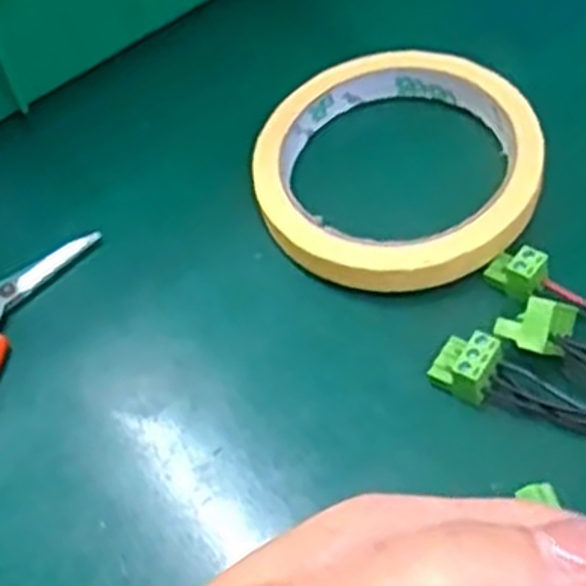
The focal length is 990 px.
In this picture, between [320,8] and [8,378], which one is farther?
[320,8]

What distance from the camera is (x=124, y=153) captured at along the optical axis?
1.176 ft

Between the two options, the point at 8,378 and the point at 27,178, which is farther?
the point at 27,178

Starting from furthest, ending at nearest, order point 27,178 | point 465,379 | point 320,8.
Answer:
1. point 320,8
2. point 27,178
3. point 465,379

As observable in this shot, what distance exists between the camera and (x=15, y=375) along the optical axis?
314 millimetres

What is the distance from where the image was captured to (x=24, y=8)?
1.088 ft

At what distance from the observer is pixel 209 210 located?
339mm

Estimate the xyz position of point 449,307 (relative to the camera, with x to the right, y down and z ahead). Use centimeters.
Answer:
(4.9, 0.5, 30.9)

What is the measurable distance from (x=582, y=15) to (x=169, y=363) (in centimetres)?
21.9

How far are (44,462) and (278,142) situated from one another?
0.132 m

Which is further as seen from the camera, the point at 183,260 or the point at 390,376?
the point at 183,260

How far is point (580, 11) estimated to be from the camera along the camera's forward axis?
0.397m

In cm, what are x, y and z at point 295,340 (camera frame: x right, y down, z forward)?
(0.1, 1.5, 31.0)

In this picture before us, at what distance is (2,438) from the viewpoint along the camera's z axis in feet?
0.989

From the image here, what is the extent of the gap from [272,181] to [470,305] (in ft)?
0.256

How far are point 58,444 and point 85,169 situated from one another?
0.340 feet

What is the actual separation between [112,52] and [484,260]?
6.65 inches

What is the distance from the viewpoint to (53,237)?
33.8 cm

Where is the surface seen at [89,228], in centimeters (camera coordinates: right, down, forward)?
(-6.9, -2.2, 34.0)

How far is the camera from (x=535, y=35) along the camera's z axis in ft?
1.337

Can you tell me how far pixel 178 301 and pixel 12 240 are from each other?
63 millimetres

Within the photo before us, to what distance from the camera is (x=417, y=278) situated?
1.002 feet

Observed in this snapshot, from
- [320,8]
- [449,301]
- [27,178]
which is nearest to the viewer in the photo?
[449,301]
